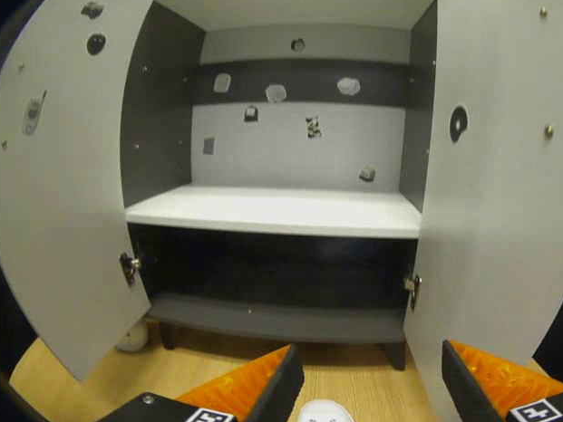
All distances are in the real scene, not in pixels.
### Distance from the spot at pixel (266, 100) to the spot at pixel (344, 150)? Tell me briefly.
They're about 9.4 inches apart.

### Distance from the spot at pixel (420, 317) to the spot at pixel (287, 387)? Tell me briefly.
They're about 12.5 inches apart.

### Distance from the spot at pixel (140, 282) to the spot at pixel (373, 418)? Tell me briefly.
They're about 18.6 inches apart.

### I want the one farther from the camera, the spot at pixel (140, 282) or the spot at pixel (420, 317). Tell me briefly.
The spot at pixel (140, 282) is the farther one.

